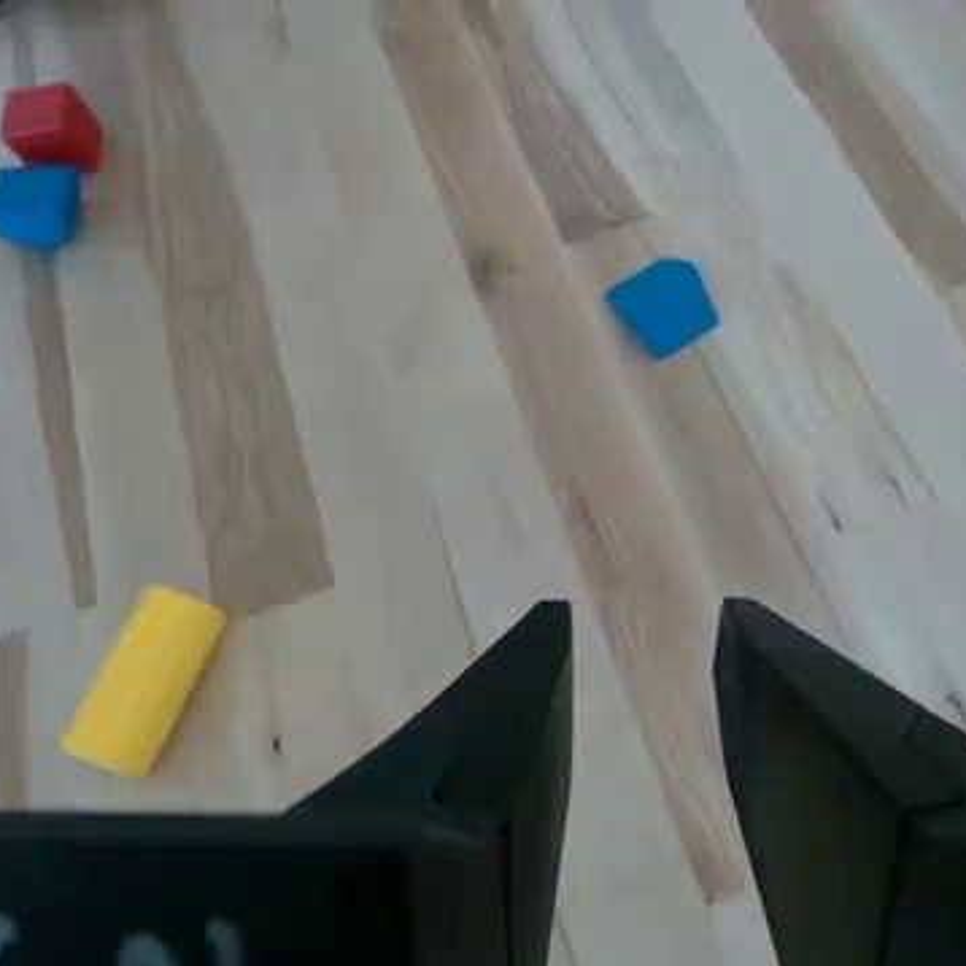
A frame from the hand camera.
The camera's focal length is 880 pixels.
Input: Viewing this image upside down (turned, not mirrored), which side of the red block at <49, 130> is the blue block at <662, 300> on, left or right?
Output: left
Input: To move the blue block at <662, 300> onto the spot of the red block at <49, 130> by the shortest path, which way does it go in the image, right or left?
Output: left
